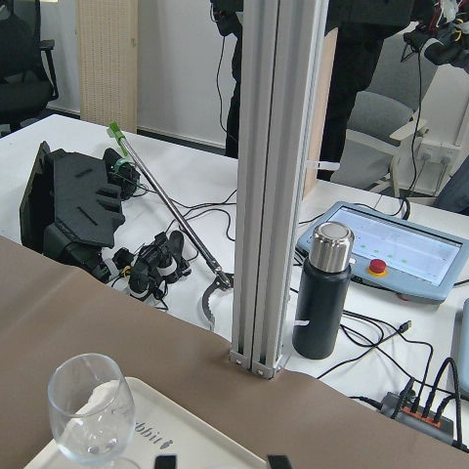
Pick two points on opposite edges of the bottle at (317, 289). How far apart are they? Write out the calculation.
Real span ~ 6.5 cm
Edges: (300, 286), (345, 294)
Span in the image = sqrt((345 - 300)**2 + (294 - 286)**2) = 46 px
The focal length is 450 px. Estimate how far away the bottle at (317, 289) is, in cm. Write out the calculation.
Depth = focal length * real span / span in the image = 450 * 6.5 / 46 = 63.6 cm
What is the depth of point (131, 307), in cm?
72.8
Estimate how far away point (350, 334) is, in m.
0.795
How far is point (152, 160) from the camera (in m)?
1.364
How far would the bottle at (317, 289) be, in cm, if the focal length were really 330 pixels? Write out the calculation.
Depth = focal length * real span / span in the image = 330 * 6.5 / 46 = 46.6 cm
